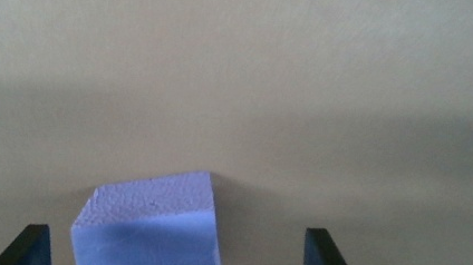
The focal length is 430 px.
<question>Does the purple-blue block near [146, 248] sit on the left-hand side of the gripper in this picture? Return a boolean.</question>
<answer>true</answer>
